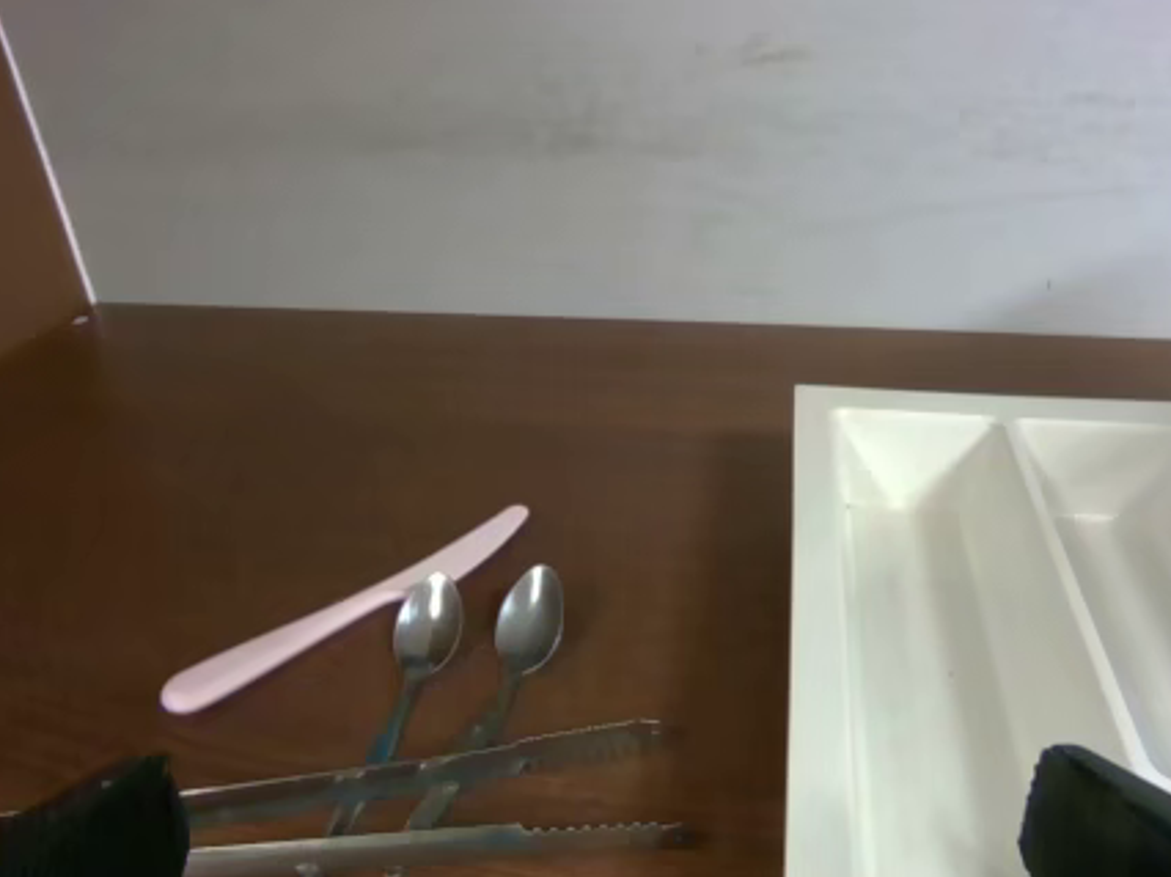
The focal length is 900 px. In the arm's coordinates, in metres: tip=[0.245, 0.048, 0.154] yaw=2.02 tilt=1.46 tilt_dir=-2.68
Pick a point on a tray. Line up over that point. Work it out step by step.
Tray: at (1062, 589)
Going straight down, the gripper lands: below the picture
Offset right in the picture ~ 0.150 m
Offset up in the picture ~ 0.175 m
Picture right, in the arm's axes = (cos(yaw), sin(yaw)) = (cos(2.02), sin(2.02)) = (-0.434, 0.901)
Picture up, in the arm's axes = (-sin(yaw), cos(yaw)) = (-0.901, -0.434)
Move = offset right * picture right + offset up * picture up = 0.150 * (-0.434, 0.901) + 0.175 * (-0.901, -0.434) = (-0.223, 0.059) m
New position = tip + move = (0.245, 0.048) + (-0.223, 0.059) = (0.022, 0.107) m
Length of the move = sqrt((-0.223)**2 + 0.059**2) = 0.231 m
Already lined up (within 0.02 m)? 0.231 >= 0.02, so no
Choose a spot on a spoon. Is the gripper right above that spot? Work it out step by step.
Spoon: at (531, 617)
Going straight down, the gripper lands: below the picture
Offset right in the picture ~ -0.037 m
Offset up in the picture ~ 0.206 m
Picture right, in the arm's axes = (cos(yaw), sin(yaw)) = (cos(2.02), sin(2.02)) = (-0.434, 0.901)
Picture up, in the arm's axes = (-sin(yaw), cos(yaw)) = (-0.901, -0.434)
Move = offset right * picture right + offset up * picture up = -0.037 * (-0.434, 0.901) + 0.206 * (-0.901, -0.434) = (-0.170, -0.123) m
New position = tip + move = (0.245, 0.048) + (-0.170, -0.123) = (0.075, -0.075) m
Length of the move = sqrt((-0.170)**2 + (-0.123)**2) = 0.210 m
Lined up (within 0.02 m)? 0.210 >= 0.02, so no
